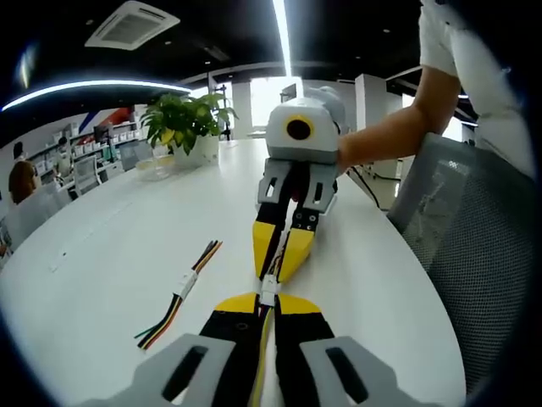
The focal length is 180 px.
Operator: How far from the camera would you say the round white tabletop at (118,246) is in cm? Use a full sentence.
Robot: Seen from the camera, the round white tabletop at (118,246) lies at a depth of 21.0 cm.
Operator: How far from the camera would you say the spot at pixel (187,142) is in cm? Use a full sentence.
Robot: Seen from the camera, the spot at pixel (187,142) lies at a depth of 53.8 cm.
Operator: How far from the camera would you say the spot at pixel (275,194) is in cm? Use a full sentence.
Robot: Seen from the camera, the spot at pixel (275,194) lies at a depth of 17.2 cm.
Operator: How far from the camera would you say the spot at pixel (390,108) is in cm? Use a full sentence.
Robot: Seen from the camera, the spot at pixel (390,108) lies at a depth of 369.2 cm.
